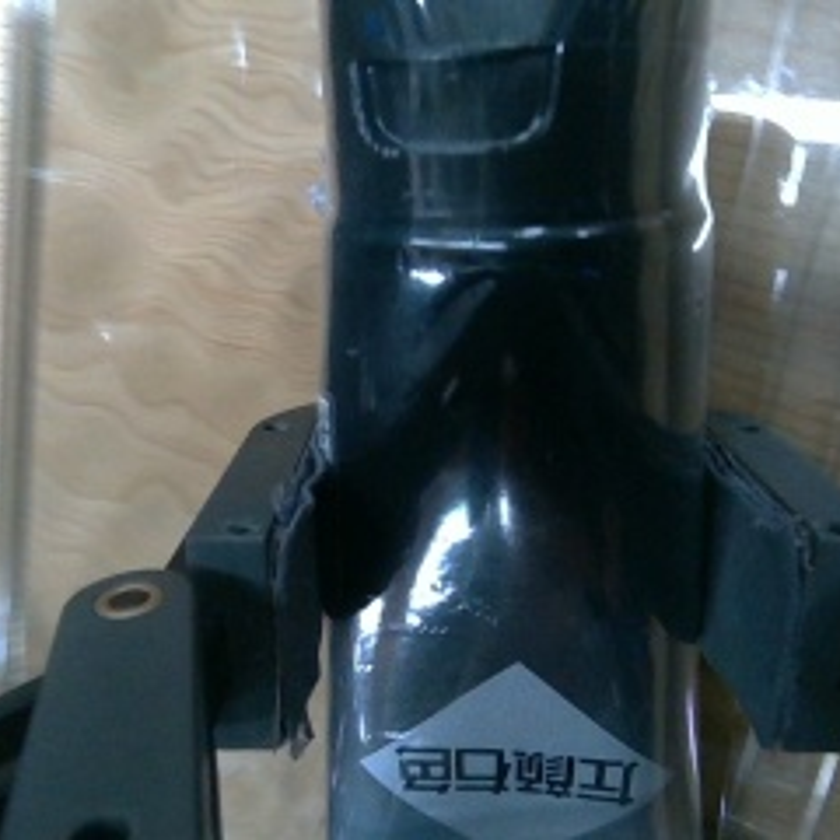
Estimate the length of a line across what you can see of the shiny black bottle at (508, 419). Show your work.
Actual size ≈ 4.1 cm
Edge pixels: (324, 416), (701, 423)
Size in the image = √((701 - 324)² + (423 - 416)²) = 377 px
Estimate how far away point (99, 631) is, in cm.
6.3
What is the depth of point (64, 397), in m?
0.194
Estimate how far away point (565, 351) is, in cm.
7.4
